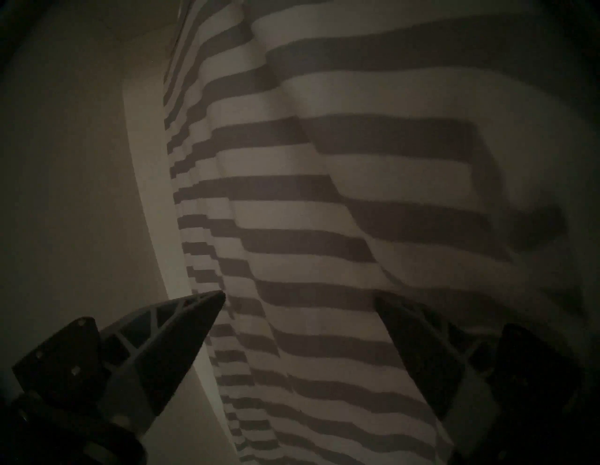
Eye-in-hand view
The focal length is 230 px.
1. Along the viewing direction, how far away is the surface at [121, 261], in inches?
11.0
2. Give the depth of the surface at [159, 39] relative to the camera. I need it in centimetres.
32.0
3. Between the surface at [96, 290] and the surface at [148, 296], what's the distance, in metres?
0.105
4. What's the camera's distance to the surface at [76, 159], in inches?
8.8
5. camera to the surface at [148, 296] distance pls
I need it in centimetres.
32.2
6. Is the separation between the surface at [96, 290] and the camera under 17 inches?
Yes
